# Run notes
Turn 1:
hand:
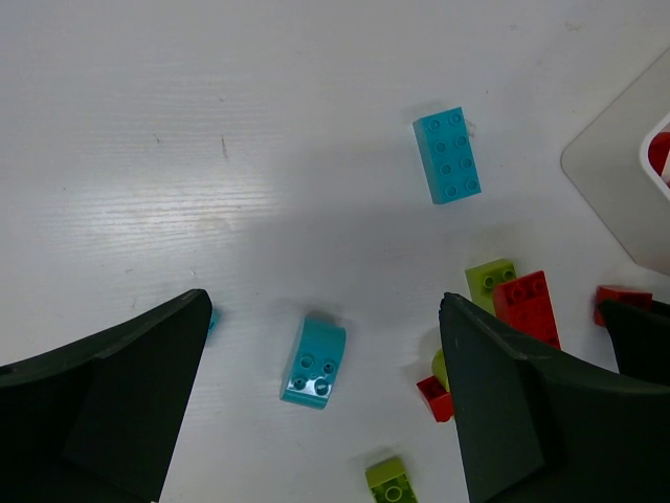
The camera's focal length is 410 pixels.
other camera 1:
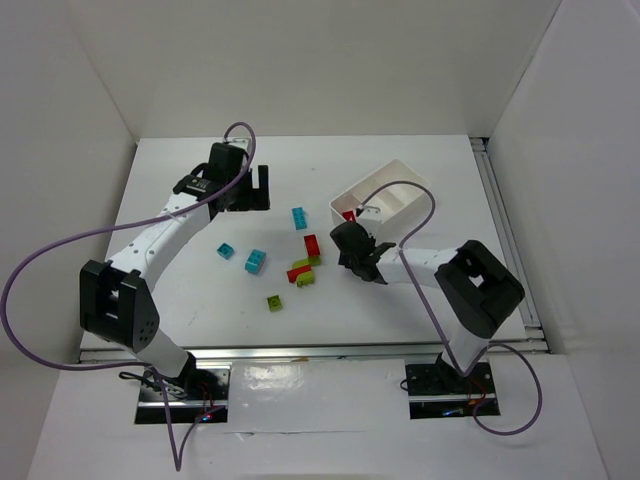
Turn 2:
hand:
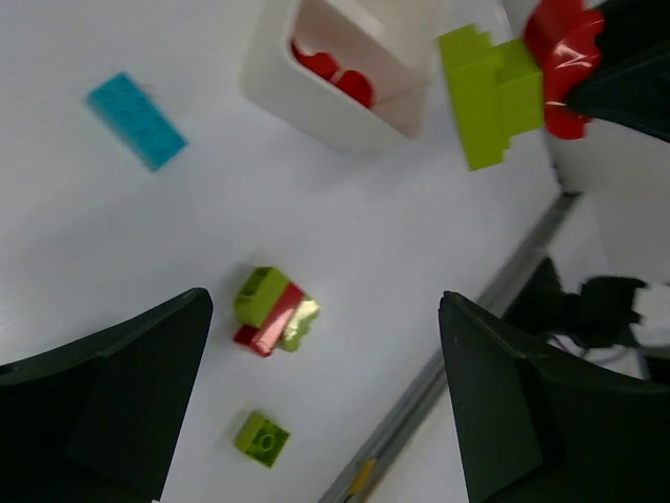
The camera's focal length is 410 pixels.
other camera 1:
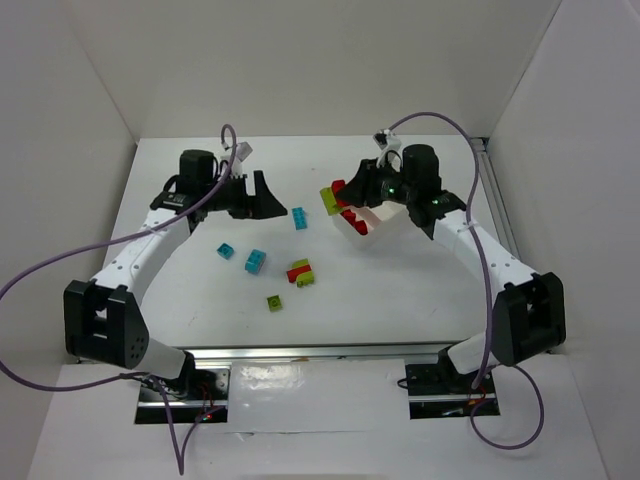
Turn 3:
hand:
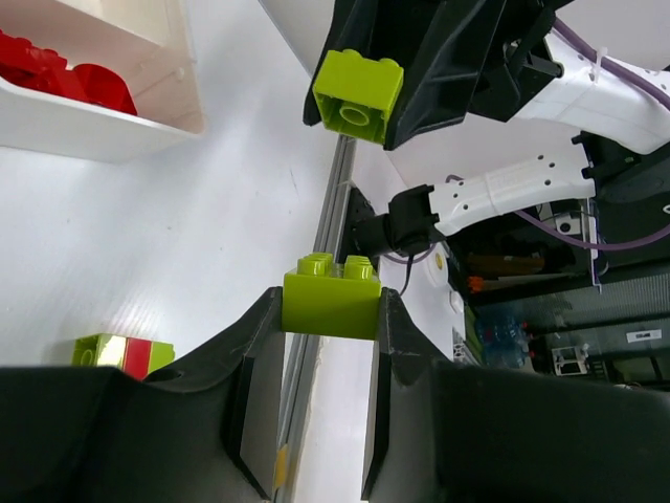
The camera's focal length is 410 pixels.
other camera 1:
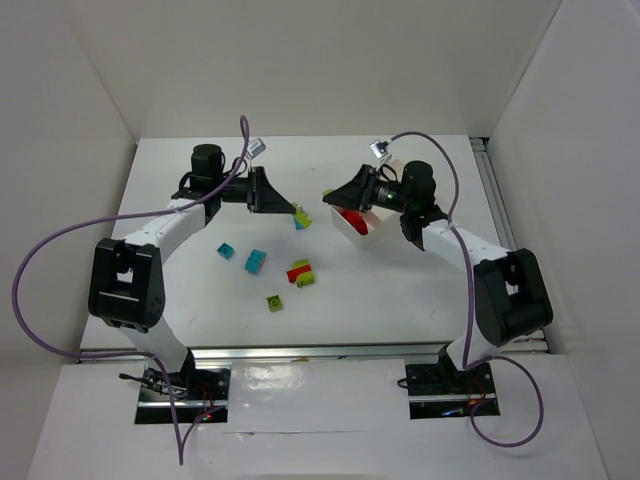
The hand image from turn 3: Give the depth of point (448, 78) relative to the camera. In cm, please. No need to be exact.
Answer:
About 20 centimetres from the camera.
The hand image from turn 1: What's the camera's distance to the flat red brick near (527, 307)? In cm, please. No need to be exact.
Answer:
About 27 centimetres.
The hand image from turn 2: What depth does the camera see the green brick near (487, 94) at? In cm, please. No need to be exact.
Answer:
Somewhere near 18 centimetres.
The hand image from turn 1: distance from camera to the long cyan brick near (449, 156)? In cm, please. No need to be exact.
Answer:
29 centimetres or so.
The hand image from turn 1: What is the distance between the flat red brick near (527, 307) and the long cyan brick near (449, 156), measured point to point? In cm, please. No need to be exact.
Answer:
Estimated: 12 centimetres.
